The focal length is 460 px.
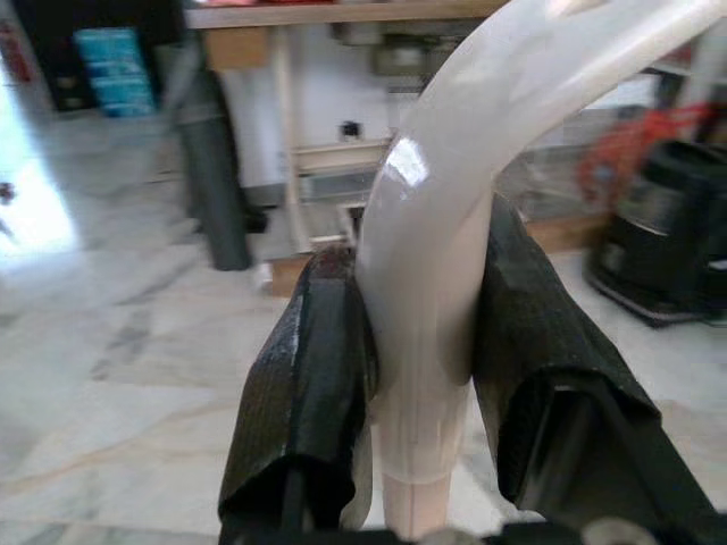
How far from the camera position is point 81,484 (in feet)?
2.812

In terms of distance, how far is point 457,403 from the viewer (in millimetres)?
91

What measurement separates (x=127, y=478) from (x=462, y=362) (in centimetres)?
98.7

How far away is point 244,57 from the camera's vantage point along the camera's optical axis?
1023 mm

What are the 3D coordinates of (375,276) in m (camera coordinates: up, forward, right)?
(-0.002, 0.071, 0.002)

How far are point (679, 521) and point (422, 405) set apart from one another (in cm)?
4.4

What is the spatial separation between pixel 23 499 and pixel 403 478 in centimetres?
104.1

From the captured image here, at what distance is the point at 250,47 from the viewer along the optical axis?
101.4 centimetres

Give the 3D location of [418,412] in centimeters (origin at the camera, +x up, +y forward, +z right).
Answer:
(-2.8, 8.8, 1.0)

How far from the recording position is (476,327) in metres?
0.074

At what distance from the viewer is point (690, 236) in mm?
1016

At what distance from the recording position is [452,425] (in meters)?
0.098

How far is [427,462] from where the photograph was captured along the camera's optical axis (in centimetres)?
10.3

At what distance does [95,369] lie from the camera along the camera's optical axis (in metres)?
1.065

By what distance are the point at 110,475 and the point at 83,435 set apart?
120 mm

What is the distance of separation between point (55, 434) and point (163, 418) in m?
0.212

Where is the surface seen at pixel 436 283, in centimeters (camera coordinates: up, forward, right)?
(-0.3, 6.7, 1.0)
